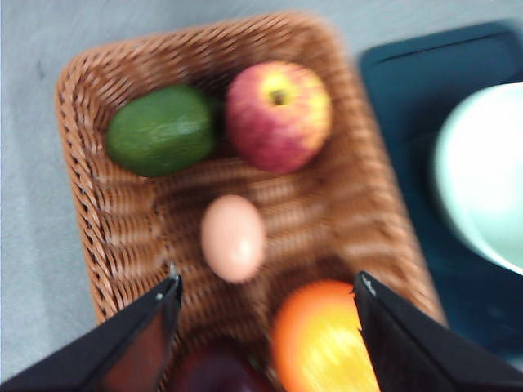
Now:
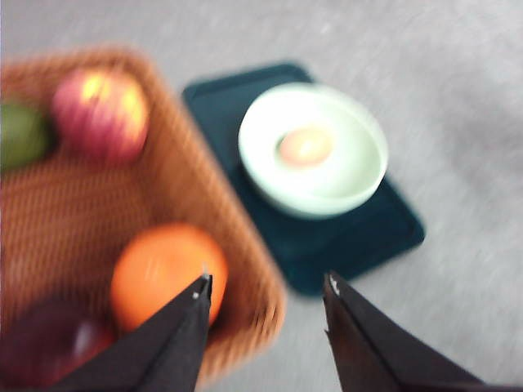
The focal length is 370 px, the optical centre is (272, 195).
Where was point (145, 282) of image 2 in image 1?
[315, 352]
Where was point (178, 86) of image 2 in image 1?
[355, 51]
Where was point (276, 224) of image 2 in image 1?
[448, 263]
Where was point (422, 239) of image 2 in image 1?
out of view
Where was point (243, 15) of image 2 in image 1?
out of view
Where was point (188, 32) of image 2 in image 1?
out of view
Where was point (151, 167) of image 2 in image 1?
[317, 172]
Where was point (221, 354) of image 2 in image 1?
out of view
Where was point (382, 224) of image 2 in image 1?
out of view
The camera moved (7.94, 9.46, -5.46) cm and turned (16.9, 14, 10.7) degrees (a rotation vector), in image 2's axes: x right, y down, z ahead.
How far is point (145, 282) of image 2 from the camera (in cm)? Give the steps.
In image 1: (315, 352)
Lens distortion: small
Without the rotation = (315, 352) rotated by (-16.9, -14, -10.7) degrees = (269, 497)
Disparity in y = 497 - 282 = 215 px
Pixels from centre = 497 - 195 = 302 px
Depth = (focal length · move down - pixels from centre · move ahead) / disparity = (370 · 9.46 - 302 · (-5.46)) / 215 = (3500.2 - (-1648.92)) / 215 = 5149.12 / 215 = 23.9 cm
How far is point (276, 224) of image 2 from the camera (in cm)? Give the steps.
In image 1: (448, 263)
Lens distortion: small
Without the rotation = (448, 263) rotated by (-16.9, -14, -10.7) degrees = (376, 347)
Disparity in y = 347 - 224 = 123 px
Pixels from centre = 347 - 195 = 152 px
Depth = (focal length · move down - pixels from centre · move ahead) / disparity = (370 · 9.46 - 152 · (-5.46)) / 123 = (3500.2 - (-829.92)) / 123 = 4330.12 / 123 = 35.2 cm
